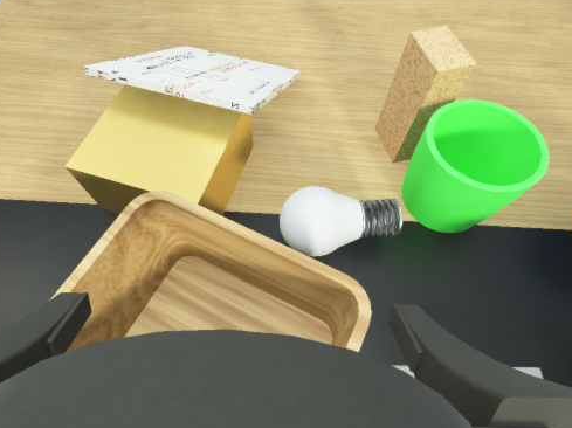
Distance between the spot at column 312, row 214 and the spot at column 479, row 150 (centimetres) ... 14.2
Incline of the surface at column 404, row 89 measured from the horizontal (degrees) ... 90
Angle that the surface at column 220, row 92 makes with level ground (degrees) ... 28
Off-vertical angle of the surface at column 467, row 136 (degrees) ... 4
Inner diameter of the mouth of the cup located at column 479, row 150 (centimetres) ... 6.3
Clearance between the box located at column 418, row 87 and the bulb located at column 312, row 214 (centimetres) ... 5.4
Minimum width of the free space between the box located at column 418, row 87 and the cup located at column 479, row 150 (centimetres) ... 0.5
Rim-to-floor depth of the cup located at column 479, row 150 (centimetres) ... 5.9
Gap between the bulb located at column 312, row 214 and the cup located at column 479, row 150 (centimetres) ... 1.8
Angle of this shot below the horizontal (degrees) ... 61
